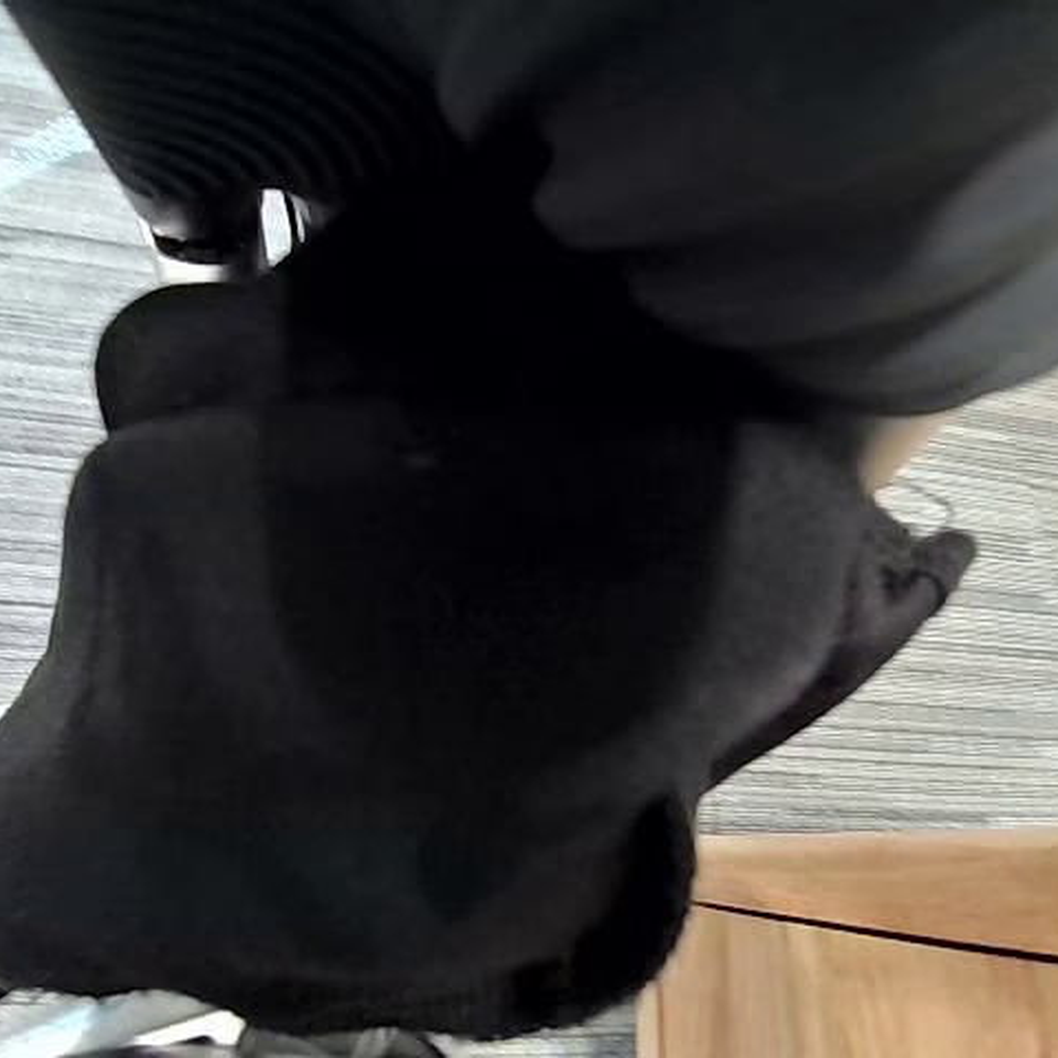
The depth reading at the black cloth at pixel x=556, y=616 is 65 mm.
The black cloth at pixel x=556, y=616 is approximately 81 mm in width.
